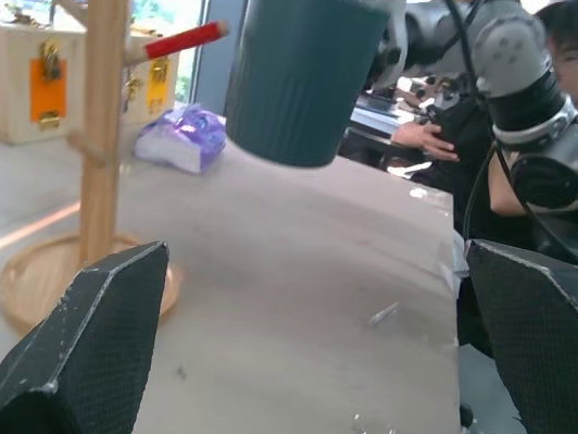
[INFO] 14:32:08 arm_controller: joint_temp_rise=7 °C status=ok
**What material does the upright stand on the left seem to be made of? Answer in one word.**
Wood

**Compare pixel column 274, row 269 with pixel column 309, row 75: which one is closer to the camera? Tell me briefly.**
It looks like pixel column 309, row 75 is nearer.

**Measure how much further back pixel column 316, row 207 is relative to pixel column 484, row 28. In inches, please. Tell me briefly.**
8 inches, approximately.

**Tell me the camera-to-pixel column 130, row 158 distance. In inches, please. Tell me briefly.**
21 inches from the camera.

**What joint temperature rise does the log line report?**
7 °C

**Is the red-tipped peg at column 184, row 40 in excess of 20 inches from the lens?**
no

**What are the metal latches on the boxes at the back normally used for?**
Keeping the lids closed

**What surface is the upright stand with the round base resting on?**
A grey tabletop

